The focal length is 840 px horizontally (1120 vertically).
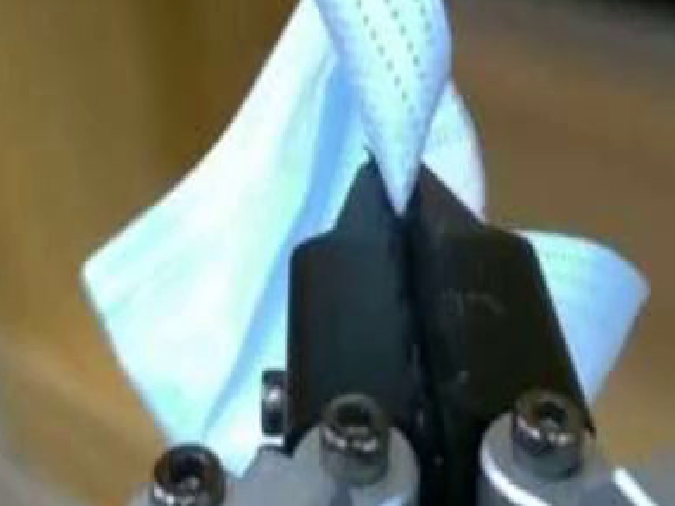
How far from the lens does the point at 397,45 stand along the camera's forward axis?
0.434 feet

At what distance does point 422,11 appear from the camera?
0.437ft

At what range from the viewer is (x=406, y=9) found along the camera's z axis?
0.133 m

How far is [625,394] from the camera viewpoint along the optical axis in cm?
45.1

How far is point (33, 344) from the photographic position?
1.655ft

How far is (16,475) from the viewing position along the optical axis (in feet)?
1.776

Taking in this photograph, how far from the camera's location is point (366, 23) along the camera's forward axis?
5.20 inches
